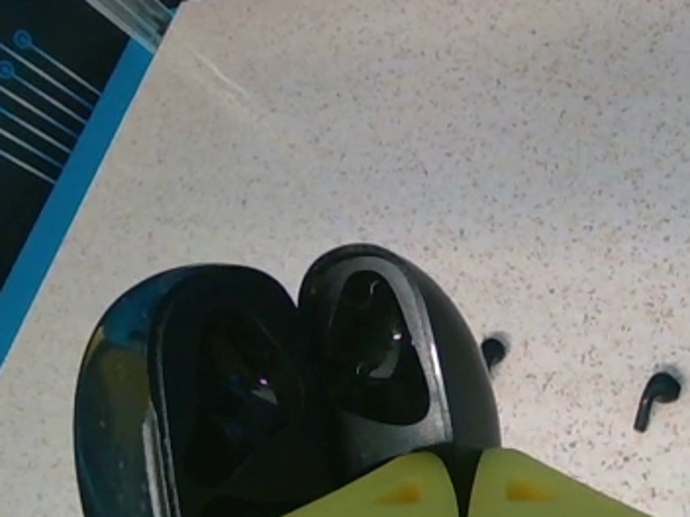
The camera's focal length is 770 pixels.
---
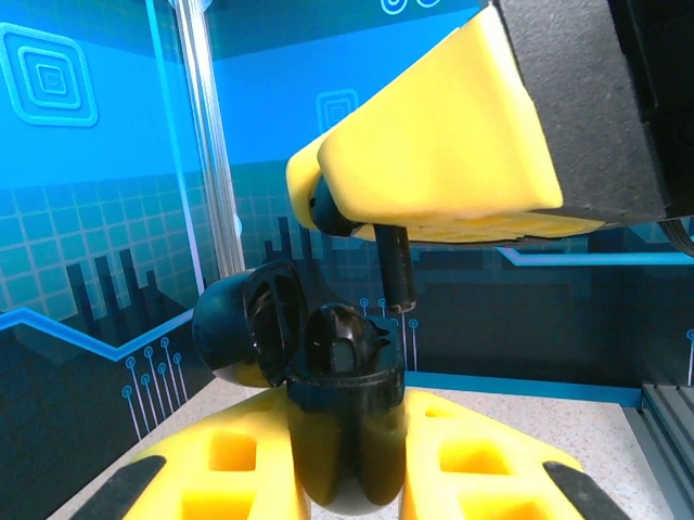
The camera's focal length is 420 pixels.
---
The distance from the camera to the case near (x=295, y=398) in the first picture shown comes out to 94 millimetres.
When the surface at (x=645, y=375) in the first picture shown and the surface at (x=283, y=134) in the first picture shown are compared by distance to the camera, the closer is the surface at (x=645, y=375) in the first picture shown.
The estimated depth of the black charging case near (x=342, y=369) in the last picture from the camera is 76 millimetres.
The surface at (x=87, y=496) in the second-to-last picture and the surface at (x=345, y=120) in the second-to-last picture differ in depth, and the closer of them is the surface at (x=87, y=496) in the second-to-last picture.
